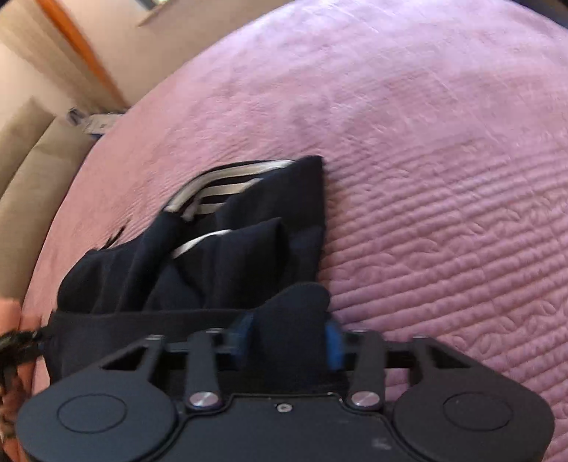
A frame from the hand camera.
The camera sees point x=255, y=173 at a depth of 10.6 inches.
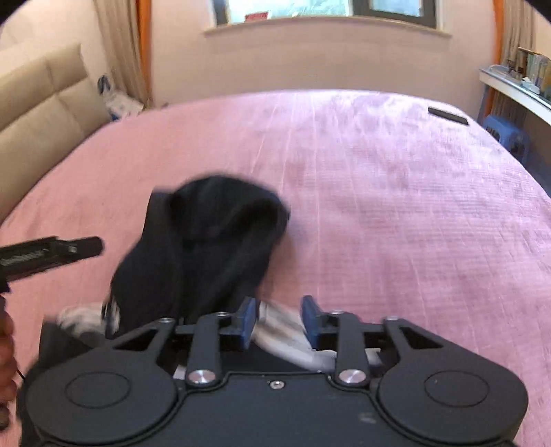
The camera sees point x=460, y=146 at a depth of 23.6 inches.
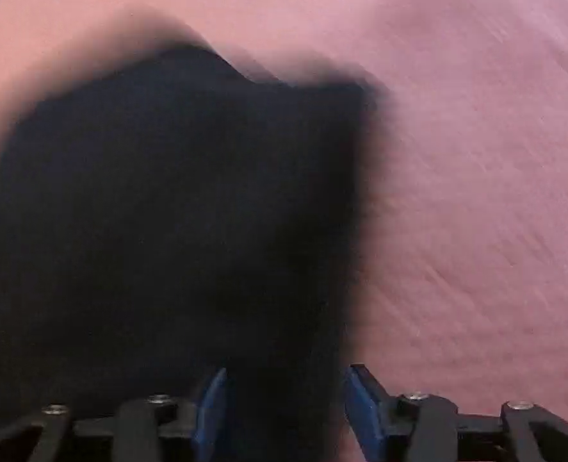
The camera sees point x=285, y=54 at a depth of 14.0 inches.
